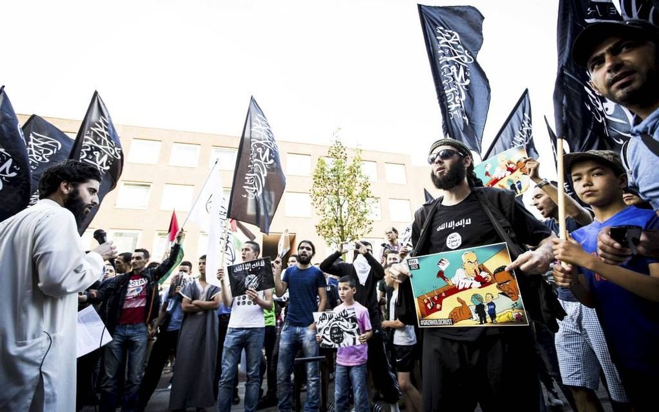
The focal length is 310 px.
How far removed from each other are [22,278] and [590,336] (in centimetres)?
462

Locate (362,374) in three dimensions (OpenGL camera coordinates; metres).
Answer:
(0.43, -2.17, -4.03)

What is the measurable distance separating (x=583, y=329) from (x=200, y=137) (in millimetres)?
27603

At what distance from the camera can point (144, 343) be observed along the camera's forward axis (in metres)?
4.86

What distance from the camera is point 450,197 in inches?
98.7

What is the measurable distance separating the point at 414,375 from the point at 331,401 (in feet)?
4.92

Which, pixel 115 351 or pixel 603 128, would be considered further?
pixel 115 351

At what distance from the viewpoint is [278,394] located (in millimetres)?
4258

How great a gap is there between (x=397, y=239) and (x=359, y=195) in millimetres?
11049

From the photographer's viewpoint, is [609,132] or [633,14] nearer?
[633,14]

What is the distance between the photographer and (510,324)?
6.20 feet

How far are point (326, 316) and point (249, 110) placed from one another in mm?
4315

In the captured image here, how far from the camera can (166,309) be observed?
6176 millimetres

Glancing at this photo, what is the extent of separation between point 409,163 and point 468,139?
27263 millimetres

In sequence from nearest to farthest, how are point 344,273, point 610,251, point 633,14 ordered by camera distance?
point 610,251, point 633,14, point 344,273

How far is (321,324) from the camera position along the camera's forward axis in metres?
4.05

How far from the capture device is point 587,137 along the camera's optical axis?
2867 mm

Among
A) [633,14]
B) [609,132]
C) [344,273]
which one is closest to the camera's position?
[633,14]

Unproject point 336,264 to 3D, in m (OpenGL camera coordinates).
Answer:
(0.12, -1.07, -5.70)

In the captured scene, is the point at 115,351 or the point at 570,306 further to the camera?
the point at 115,351

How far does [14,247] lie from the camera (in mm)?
2137

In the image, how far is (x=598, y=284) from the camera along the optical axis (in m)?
2.20

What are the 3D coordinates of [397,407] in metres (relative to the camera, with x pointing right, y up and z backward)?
(0.91, -2.73, -4.23)
